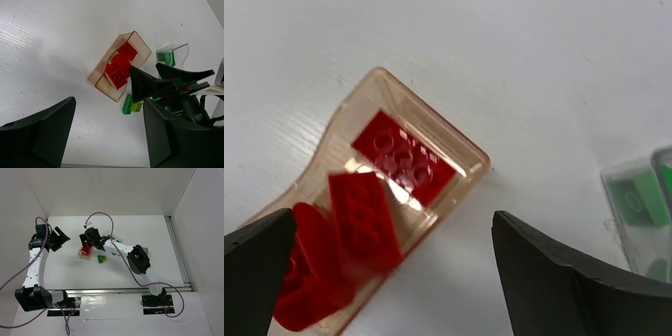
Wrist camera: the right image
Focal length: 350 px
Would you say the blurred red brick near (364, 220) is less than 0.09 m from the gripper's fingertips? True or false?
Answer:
true
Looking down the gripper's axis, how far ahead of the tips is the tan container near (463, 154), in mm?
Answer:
47 mm
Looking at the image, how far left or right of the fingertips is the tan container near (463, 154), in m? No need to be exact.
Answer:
0.04 m right
